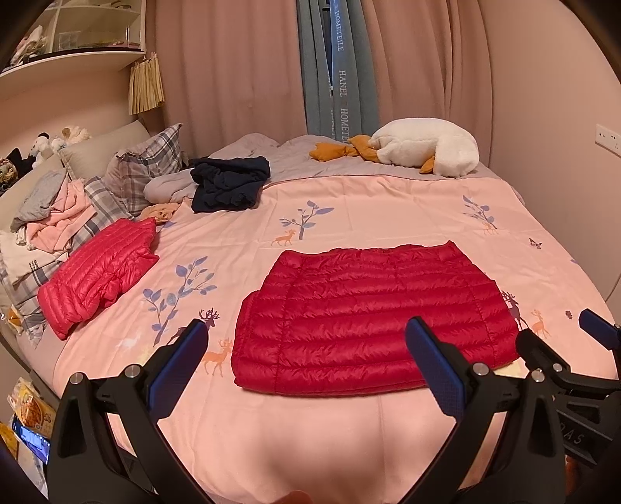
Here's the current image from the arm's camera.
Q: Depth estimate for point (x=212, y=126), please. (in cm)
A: That's 140.4 centimeters.
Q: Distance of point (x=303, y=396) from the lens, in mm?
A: Estimated at 290 millimeters.
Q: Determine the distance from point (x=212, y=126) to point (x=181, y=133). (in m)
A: 0.251 meters
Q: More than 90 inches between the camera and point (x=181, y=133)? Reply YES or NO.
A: NO
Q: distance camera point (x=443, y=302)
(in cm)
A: Point (x=443, y=302) sits about 30.7 centimeters away.
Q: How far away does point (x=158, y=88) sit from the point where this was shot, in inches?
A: It's roughly 41.2 inches from the lens.
